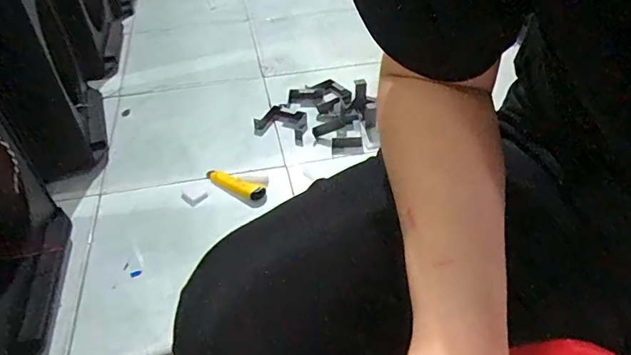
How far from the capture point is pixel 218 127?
1.155 meters

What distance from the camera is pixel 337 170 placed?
1.034m

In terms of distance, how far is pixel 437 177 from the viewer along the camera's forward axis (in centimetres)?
30.6

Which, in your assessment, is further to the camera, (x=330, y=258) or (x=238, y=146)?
(x=238, y=146)

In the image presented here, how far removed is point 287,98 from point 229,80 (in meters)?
0.194

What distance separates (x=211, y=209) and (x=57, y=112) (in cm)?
35.2

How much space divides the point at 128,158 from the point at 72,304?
0.392 meters

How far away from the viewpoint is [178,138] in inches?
45.83

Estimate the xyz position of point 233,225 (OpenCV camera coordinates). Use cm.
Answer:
(-16.6, 9.8, 94.1)

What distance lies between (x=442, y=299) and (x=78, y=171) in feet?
3.141

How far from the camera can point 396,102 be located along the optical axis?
34.2cm

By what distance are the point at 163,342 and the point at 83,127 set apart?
0.523 m

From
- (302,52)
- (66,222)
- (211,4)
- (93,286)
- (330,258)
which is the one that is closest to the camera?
(330,258)

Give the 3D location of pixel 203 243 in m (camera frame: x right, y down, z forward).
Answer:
(-0.224, 0.132, 0.927)

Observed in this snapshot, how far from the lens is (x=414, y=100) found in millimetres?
336

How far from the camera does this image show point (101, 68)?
142.5cm

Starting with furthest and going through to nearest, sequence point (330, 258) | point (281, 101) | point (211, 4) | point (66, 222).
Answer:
point (211, 4)
point (281, 101)
point (66, 222)
point (330, 258)

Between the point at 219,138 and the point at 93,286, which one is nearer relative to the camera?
the point at 93,286

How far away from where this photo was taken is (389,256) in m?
0.409

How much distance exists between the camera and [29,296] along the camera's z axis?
74.7 centimetres

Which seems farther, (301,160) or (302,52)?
(302,52)

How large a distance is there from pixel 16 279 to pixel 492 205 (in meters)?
0.742

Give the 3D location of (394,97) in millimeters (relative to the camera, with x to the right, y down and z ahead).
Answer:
(59, -60, 345)
